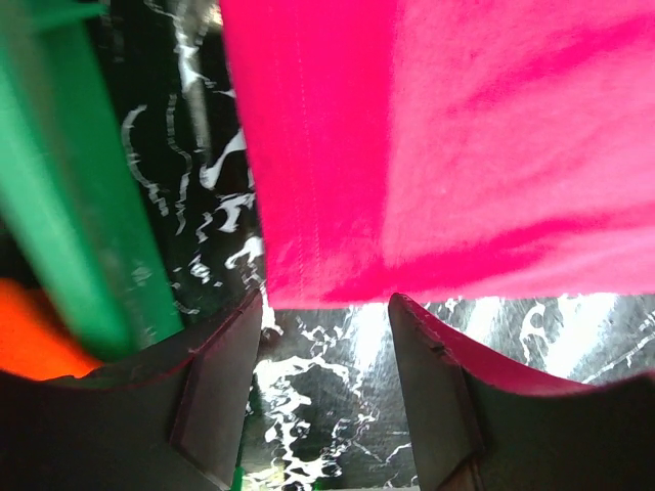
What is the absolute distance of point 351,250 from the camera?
0.163 metres

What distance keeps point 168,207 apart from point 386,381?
14.7cm

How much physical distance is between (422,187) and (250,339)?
0.082 metres

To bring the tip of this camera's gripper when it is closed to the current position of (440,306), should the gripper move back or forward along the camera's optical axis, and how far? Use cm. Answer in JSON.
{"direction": "forward", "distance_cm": 3.8}

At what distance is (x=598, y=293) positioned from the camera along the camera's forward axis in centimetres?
18.8

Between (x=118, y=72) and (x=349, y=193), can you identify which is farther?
(x=349, y=193)

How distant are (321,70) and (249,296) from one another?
7.5 cm

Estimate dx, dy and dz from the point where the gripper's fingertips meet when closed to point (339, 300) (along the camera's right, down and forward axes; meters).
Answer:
(0.006, 0.004, 0.030)

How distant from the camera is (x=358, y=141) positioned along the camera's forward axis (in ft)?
0.443

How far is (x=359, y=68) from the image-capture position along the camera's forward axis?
12.1cm

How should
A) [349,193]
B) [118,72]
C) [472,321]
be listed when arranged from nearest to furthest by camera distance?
[118,72] → [349,193] → [472,321]

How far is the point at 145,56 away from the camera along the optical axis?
0.117m

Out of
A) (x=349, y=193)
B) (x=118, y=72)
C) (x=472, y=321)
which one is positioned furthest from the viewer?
(x=472, y=321)

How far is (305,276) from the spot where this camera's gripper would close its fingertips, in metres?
0.023

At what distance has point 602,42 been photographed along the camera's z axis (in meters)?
0.120

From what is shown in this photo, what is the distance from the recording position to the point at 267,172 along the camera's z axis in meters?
0.141

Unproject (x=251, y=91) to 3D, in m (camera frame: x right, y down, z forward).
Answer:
(-0.024, -0.049, 0.124)

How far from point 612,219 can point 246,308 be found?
0.145m

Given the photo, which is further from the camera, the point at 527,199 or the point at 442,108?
the point at 527,199

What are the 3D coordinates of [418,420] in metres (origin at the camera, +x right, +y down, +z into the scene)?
(0.024, 0.046, 0.105)

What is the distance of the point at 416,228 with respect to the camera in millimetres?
159

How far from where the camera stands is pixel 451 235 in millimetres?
162

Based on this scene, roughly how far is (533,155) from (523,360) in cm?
12.5

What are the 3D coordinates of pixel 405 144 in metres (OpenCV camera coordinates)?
(0.026, -0.036, 0.137)

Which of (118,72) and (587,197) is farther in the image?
(587,197)

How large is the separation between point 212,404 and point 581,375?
0.734ft

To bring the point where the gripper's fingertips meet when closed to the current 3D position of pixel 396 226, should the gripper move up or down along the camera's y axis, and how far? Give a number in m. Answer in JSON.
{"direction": "up", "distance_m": 0.028}
